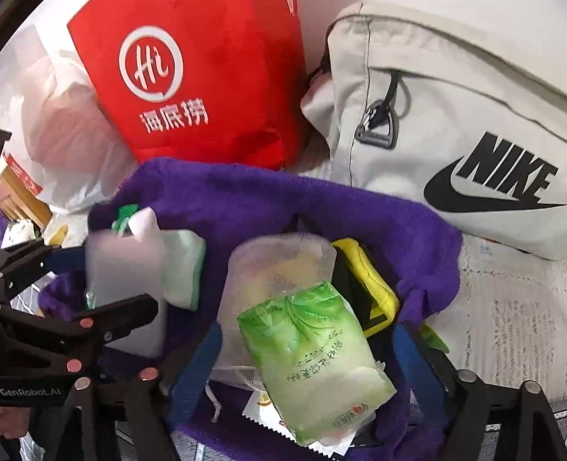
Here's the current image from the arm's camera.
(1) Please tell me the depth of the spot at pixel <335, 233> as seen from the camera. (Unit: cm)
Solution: 20.0cm.
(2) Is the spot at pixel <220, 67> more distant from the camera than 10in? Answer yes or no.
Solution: No.
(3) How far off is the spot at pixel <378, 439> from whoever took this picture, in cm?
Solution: 9.1cm.
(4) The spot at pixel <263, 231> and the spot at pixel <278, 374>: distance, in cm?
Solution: 13.4cm.
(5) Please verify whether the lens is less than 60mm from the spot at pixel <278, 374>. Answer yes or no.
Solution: No.
